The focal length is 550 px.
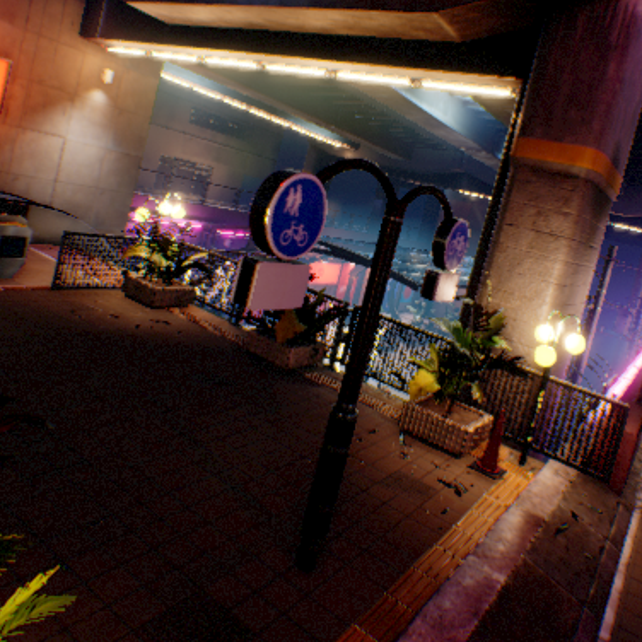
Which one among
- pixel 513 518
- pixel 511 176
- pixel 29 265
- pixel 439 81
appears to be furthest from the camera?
pixel 29 265

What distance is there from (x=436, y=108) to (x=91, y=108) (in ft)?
44.8

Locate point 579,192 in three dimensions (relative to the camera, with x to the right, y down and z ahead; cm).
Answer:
(434, -217, 850)

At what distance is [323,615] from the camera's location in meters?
4.60

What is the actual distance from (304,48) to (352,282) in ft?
96.8

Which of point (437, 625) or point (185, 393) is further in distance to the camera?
point (185, 393)

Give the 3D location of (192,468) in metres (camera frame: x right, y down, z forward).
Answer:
(-1.30, 1.47, 6.20)

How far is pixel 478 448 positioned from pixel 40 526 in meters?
5.71

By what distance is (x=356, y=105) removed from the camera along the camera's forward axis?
33675 millimetres

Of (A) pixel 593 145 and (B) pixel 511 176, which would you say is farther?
(B) pixel 511 176

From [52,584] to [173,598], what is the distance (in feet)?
2.72

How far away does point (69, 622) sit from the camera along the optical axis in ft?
13.5

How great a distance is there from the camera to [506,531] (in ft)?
20.2

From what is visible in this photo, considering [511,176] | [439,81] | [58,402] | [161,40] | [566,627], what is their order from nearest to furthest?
[566,627], [58,402], [511,176], [439,81], [161,40]

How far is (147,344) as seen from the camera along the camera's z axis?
9.58 m

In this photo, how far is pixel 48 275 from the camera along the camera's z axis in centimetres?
1234

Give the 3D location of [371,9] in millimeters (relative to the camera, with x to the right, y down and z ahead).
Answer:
(980, -6101, 9815)

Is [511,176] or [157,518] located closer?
[157,518]

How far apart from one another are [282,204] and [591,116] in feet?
23.9

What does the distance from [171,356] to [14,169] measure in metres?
12.8

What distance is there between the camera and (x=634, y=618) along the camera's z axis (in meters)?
5.59

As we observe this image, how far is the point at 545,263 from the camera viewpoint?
8886 millimetres

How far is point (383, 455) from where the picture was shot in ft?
24.5
